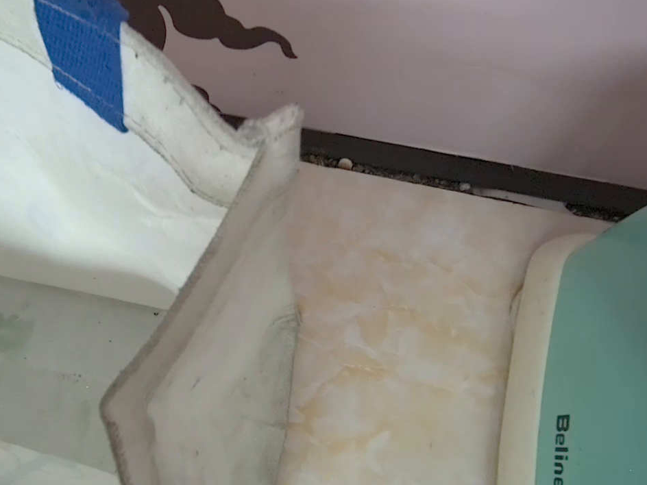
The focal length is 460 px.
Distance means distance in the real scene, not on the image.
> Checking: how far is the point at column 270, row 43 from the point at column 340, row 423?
26.9 cm.
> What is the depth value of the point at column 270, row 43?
37.0 cm.
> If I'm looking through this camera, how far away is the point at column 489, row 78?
38.3 cm.
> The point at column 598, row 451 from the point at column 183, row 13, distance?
36.1 cm.
